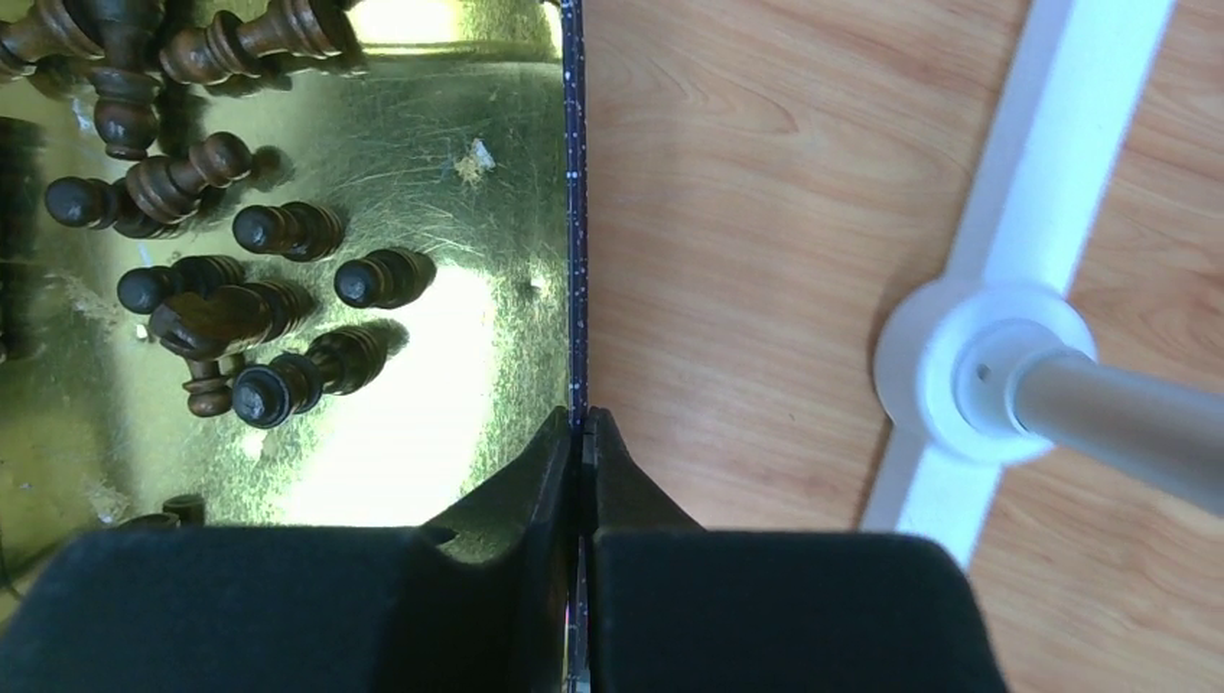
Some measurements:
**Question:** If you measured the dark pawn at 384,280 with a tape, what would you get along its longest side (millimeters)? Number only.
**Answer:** 25

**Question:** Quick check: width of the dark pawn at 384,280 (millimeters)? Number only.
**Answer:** 16

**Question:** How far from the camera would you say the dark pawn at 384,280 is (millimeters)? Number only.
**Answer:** 162

